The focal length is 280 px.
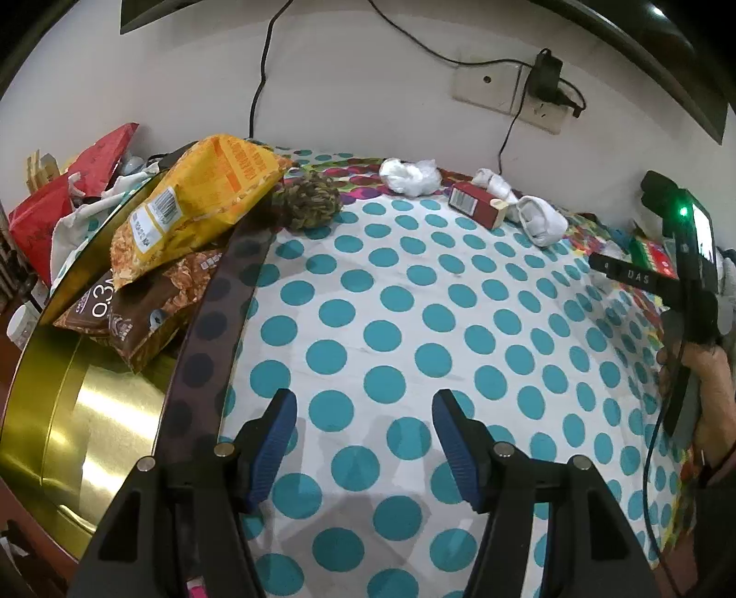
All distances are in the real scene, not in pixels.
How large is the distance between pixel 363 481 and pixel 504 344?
130 mm

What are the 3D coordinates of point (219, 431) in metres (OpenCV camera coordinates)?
(-0.078, 0.061, 0.130)

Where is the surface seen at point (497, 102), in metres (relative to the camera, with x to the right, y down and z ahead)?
(0.181, -0.292, 0.268)

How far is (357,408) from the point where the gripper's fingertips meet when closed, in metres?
0.02

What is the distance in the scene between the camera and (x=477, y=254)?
0.789ft

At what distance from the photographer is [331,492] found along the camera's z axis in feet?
0.39

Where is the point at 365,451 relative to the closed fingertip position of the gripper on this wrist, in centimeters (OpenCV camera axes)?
(0.1, 3.3, 0.2)

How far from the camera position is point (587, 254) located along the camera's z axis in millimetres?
274

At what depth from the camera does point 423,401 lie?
152 mm

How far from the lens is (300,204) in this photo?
0.690ft

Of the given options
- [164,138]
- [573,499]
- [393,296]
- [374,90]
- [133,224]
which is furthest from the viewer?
[164,138]

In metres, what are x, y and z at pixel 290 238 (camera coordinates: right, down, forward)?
(-0.063, -0.069, 0.234)

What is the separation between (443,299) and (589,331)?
147 mm

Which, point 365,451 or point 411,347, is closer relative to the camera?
point 365,451

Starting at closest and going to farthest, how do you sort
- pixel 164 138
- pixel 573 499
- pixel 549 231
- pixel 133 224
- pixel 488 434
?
1. pixel 573 499
2. pixel 488 434
3. pixel 133 224
4. pixel 549 231
5. pixel 164 138

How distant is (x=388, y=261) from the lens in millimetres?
223

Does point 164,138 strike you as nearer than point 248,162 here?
No

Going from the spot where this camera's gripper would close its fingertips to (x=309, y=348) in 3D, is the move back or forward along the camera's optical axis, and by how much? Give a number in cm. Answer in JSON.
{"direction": "forward", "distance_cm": 3.8}

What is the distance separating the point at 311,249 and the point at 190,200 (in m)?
0.11

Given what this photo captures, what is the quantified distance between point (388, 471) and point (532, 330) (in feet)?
0.49

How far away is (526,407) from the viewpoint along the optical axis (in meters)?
0.15

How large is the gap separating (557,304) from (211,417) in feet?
0.90

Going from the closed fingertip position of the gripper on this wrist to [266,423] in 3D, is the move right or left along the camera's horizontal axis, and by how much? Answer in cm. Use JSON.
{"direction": "left", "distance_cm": 3.3}

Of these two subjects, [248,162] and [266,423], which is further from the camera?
[248,162]

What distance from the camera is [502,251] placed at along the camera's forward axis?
0.25 meters

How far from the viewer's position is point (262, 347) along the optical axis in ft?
0.55

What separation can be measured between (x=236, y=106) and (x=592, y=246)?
1.914 ft
